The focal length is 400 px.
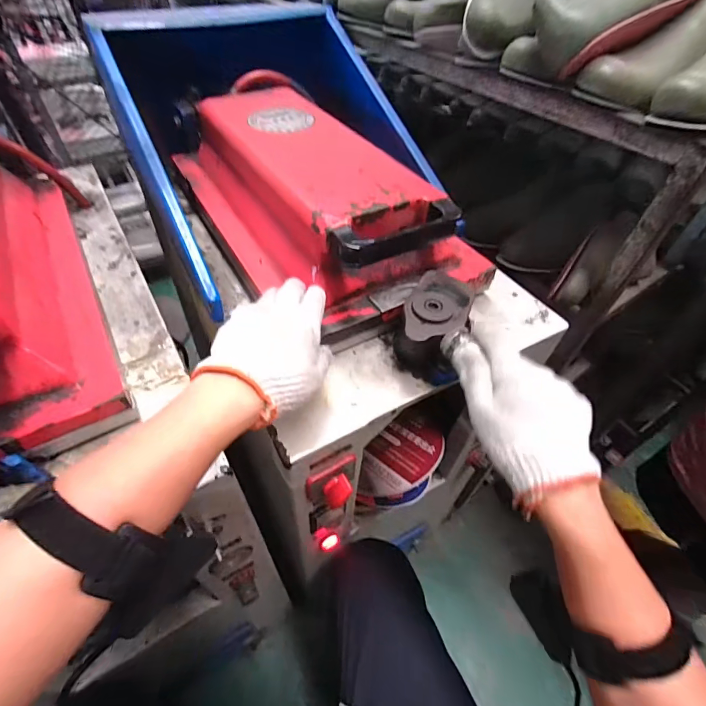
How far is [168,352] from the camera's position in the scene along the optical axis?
46.0 centimetres

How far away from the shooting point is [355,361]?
46.1cm

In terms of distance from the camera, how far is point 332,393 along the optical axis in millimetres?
431

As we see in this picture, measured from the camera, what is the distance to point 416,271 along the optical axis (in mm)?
492

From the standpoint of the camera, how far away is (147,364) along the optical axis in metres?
0.45

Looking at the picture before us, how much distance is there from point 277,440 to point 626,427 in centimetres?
123.4

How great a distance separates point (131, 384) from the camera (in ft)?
1.39

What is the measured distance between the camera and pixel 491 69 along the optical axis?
549mm

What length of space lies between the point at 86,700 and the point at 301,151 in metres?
0.89

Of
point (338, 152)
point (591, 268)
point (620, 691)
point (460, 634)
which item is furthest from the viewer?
point (460, 634)

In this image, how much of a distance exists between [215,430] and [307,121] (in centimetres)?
51.0

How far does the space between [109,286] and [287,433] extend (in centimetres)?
34.6

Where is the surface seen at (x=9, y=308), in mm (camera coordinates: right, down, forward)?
(-321, -42, 361)

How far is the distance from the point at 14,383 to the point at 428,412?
587 millimetres

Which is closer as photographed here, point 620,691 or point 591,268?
point 620,691

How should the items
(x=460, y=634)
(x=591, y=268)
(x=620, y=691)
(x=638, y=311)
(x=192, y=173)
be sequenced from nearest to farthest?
(x=620, y=691)
(x=591, y=268)
(x=192, y=173)
(x=638, y=311)
(x=460, y=634)

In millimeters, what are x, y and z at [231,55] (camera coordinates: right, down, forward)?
(-209, -508, 682)

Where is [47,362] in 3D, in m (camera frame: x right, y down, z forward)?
(-0.280, 0.009, 0.354)

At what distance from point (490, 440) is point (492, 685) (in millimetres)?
1017

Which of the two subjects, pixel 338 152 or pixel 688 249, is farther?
pixel 688 249

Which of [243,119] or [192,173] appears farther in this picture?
[192,173]

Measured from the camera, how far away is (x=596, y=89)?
1.495 ft

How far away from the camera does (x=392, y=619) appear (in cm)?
57.3
